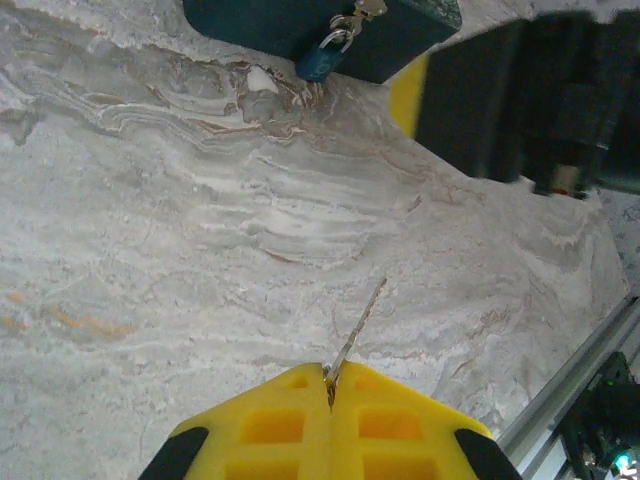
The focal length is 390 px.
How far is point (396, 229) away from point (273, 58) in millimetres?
145

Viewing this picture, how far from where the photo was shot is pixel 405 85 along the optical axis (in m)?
0.18

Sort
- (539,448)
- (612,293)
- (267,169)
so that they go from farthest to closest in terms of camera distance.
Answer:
(612,293) → (539,448) → (267,169)

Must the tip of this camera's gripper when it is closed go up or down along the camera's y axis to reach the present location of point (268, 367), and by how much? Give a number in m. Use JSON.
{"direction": "down", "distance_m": 0.030}

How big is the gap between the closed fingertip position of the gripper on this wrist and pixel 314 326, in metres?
0.13

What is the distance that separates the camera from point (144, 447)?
16.0cm

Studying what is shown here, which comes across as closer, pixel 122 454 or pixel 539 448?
pixel 122 454

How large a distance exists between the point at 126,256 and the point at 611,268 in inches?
25.35

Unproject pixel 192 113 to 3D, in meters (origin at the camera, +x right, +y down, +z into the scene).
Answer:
(-0.071, -0.068, 0.210)

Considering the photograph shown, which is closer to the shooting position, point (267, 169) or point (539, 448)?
point (267, 169)

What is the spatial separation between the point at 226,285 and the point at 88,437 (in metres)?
0.08

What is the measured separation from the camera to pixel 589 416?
39.3 centimetres

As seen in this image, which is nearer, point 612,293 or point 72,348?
point 72,348

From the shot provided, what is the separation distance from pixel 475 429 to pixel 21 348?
159 mm

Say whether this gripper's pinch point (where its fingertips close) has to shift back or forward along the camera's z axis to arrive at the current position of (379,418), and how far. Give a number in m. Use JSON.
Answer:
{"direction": "back", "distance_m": 0.022}

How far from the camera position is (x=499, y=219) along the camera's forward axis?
0.39 meters

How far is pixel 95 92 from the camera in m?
0.18

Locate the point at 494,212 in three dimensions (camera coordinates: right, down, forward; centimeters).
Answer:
(16.9, -2.8, 39.0)

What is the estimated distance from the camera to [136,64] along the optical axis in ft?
0.65

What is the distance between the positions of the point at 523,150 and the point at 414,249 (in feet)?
0.49

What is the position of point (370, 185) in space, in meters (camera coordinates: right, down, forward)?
(0.033, -0.040, 0.284)

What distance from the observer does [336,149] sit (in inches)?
10.69

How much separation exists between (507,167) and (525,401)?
0.27 meters

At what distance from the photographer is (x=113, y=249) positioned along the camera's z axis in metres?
0.17

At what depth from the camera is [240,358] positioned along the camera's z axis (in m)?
0.19

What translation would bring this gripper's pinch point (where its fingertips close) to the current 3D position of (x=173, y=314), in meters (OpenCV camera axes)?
(-0.071, -0.001, 0.087)

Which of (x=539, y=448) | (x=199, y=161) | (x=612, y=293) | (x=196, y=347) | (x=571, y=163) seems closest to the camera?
(x=571, y=163)
